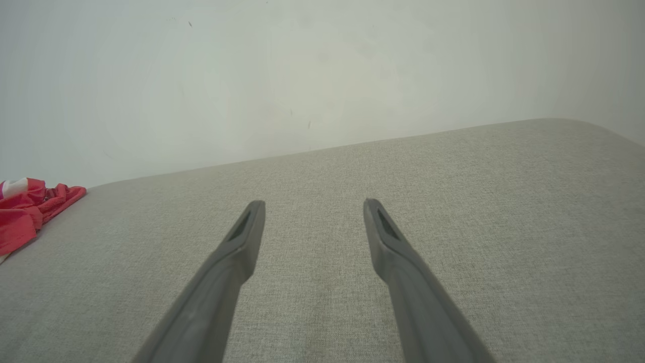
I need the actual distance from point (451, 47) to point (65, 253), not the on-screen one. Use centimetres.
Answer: 68.7
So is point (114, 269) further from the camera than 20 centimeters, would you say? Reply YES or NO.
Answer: YES.
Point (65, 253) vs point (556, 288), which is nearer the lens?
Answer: point (556, 288)
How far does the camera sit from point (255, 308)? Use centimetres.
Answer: 19.4
